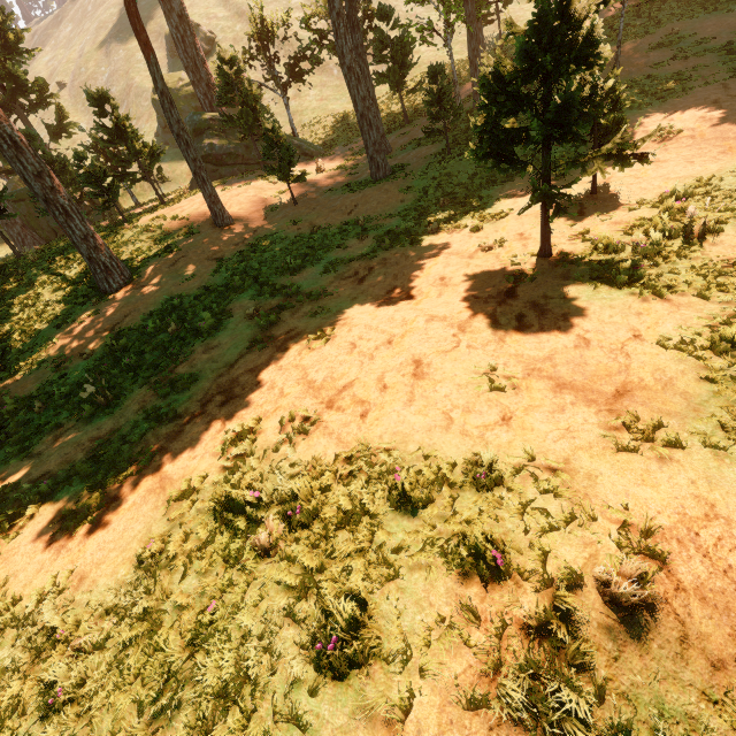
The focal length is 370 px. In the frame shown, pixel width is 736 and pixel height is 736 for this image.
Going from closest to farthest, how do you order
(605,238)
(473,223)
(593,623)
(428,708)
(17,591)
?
(428,708) < (593,623) < (17,591) < (605,238) < (473,223)

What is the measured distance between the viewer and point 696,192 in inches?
373

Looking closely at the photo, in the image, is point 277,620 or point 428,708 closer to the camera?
point 428,708

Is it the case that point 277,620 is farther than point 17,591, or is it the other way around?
point 17,591

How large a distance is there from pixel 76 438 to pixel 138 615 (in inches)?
239

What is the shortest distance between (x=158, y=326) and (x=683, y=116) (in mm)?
20083

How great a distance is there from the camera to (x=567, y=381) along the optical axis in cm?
568

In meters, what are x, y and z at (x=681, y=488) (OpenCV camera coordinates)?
(3.46, 1.33, 4.06)

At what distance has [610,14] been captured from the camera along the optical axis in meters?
23.4

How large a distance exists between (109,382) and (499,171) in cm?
1144

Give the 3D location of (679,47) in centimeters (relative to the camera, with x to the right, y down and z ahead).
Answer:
(1539, -1584, 1820)

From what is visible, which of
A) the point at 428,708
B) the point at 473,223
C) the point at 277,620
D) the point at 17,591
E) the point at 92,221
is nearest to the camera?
the point at 428,708

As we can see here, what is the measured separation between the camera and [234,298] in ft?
40.9

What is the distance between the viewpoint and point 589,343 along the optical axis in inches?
248

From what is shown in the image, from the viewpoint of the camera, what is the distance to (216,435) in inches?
268

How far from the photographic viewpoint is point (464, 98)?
2492cm

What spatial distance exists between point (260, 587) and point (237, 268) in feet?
41.1

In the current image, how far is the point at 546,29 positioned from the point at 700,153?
29.0 ft

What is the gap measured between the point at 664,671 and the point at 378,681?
2.48 meters

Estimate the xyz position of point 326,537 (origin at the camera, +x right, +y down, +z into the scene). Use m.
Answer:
(-0.49, 1.99, 4.32)

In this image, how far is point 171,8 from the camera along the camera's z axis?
75.9ft

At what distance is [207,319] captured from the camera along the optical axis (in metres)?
11.1
